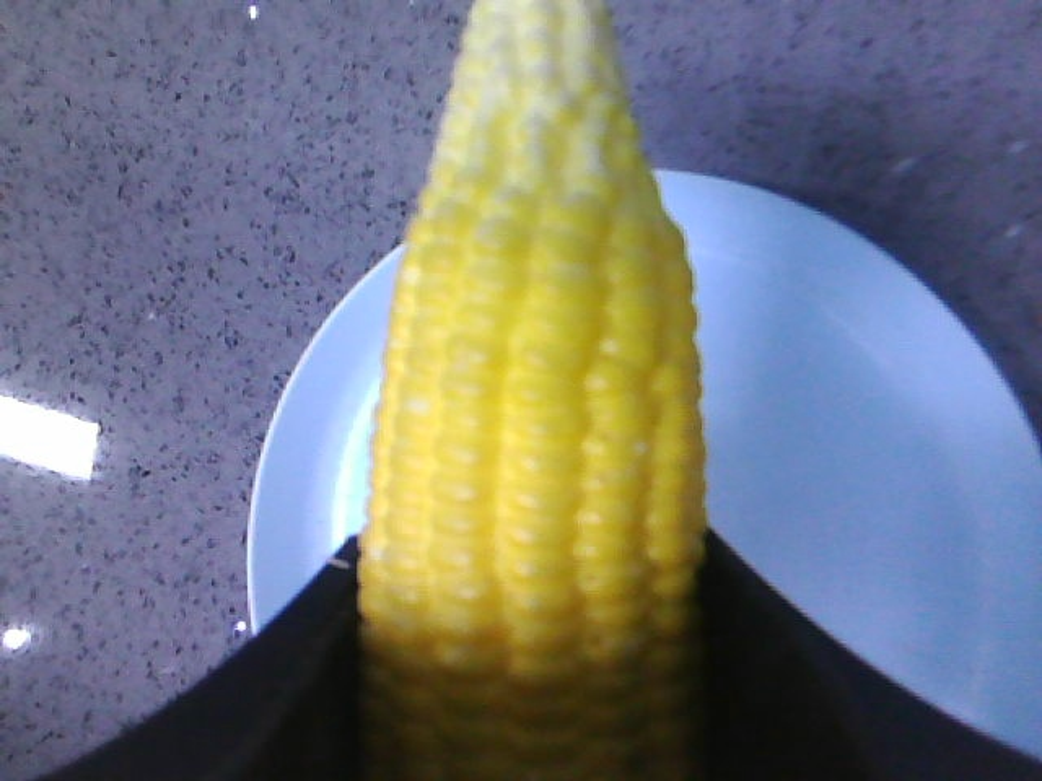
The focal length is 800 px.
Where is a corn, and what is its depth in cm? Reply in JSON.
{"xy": [533, 532], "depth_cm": 8.2}
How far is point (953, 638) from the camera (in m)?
0.181
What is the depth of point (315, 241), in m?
0.236
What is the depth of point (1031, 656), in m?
0.176
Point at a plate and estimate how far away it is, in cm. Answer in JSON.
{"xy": [873, 467], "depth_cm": 18.8}
